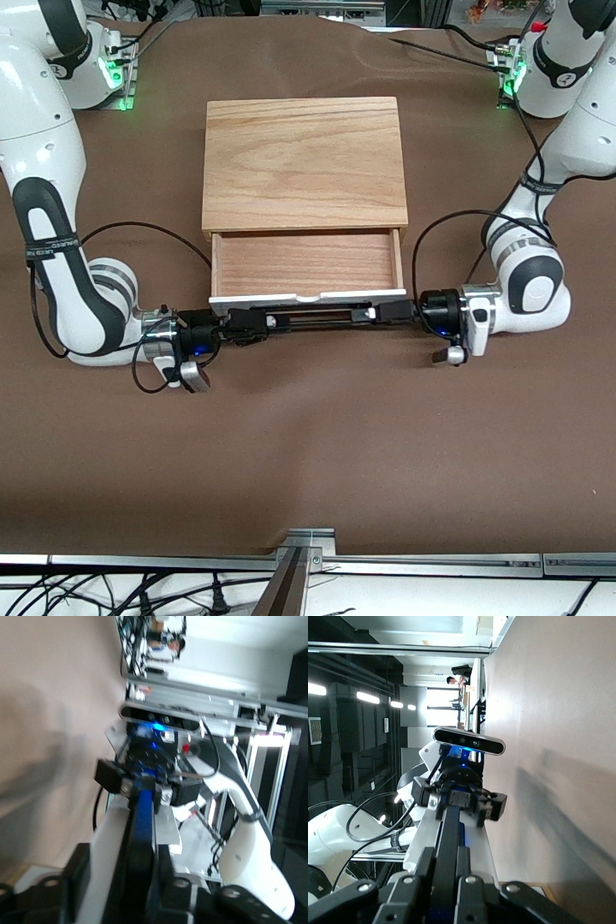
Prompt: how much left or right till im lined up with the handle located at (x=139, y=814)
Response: right by 0.010 m

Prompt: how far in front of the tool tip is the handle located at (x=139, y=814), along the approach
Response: 0.007 m

